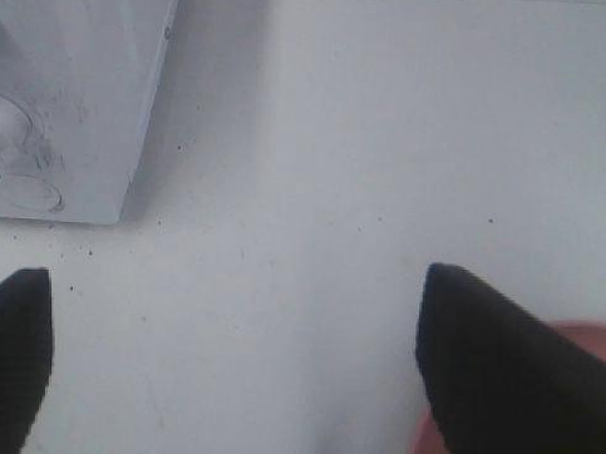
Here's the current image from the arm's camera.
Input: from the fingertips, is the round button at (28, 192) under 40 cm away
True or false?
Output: true
